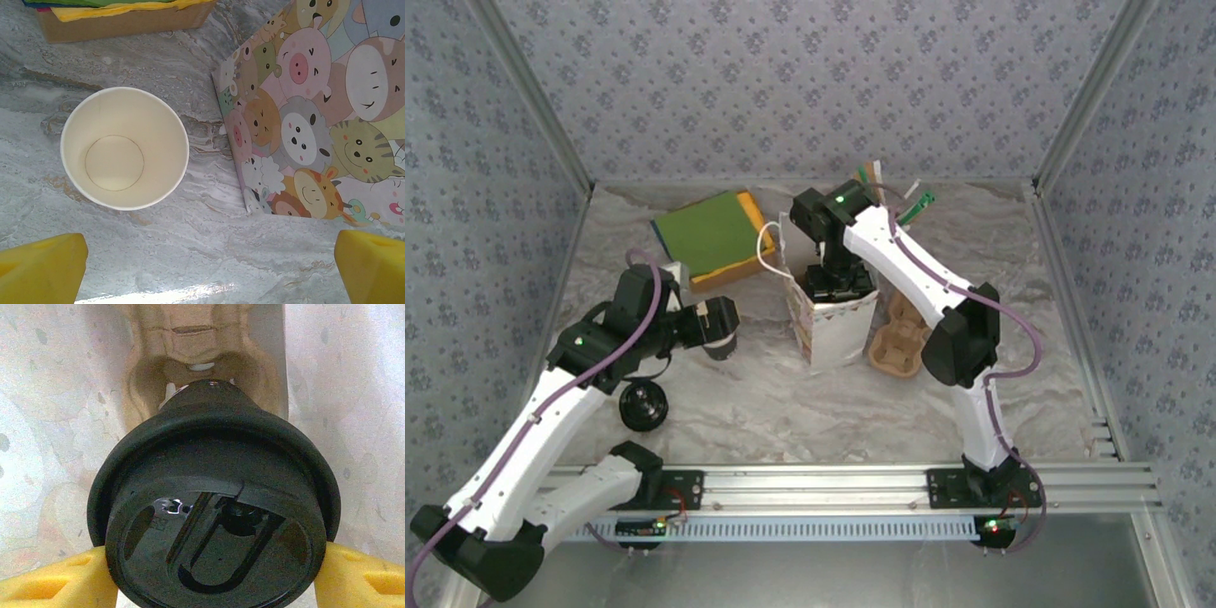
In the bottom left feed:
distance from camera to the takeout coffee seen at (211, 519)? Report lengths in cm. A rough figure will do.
7 cm
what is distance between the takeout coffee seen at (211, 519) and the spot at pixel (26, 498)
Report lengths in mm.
83 mm
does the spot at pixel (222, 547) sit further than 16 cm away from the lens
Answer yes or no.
no
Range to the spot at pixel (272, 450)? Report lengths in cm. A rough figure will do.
8 cm
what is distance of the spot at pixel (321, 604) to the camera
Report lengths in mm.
85 mm
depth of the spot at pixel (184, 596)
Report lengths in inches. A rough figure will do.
3 in
